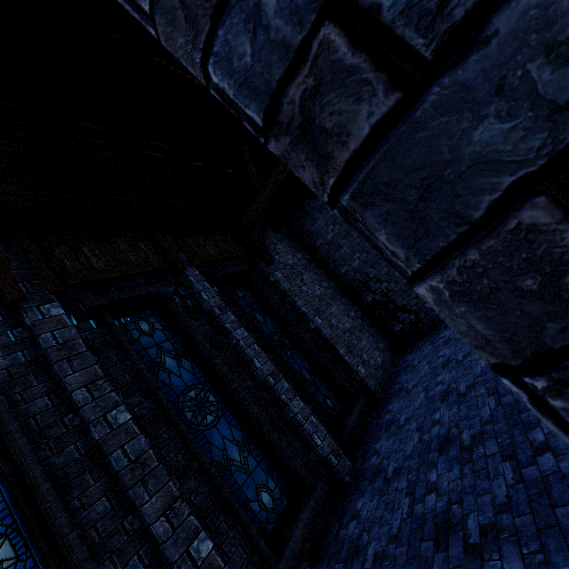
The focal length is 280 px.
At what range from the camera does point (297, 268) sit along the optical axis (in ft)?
34.8

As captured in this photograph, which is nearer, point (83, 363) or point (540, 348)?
point (540, 348)

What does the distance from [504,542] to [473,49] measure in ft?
13.3

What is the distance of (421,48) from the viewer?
0.41 metres

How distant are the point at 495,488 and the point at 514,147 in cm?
436

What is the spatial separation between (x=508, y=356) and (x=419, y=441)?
5833mm

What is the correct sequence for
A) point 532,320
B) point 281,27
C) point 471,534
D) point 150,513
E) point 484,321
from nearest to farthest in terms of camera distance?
1. point 532,320
2. point 484,321
3. point 281,27
4. point 471,534
5. point 150,513

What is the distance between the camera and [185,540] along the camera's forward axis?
3.47m

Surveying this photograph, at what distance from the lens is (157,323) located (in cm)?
590

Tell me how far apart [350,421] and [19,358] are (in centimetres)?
642

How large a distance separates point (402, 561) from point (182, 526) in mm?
2668

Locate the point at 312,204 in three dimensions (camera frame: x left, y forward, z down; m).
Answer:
(-1.17, 11.87, -3.32)

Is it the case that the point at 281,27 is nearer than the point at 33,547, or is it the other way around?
the point at 281,27

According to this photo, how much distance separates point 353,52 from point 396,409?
7901 mm

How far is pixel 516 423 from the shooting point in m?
3.82

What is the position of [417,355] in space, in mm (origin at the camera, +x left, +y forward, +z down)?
(-4387, 9391, 2333)

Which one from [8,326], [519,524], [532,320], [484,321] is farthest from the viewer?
[8,326]

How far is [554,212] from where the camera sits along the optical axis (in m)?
0.37

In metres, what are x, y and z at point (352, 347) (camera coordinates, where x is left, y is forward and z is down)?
(-2.20, 9.19, 2.02)

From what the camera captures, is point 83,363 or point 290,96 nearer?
point 290,96

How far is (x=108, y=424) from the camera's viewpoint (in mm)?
3781

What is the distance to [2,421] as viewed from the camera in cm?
336

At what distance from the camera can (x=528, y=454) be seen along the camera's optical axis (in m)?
3.30
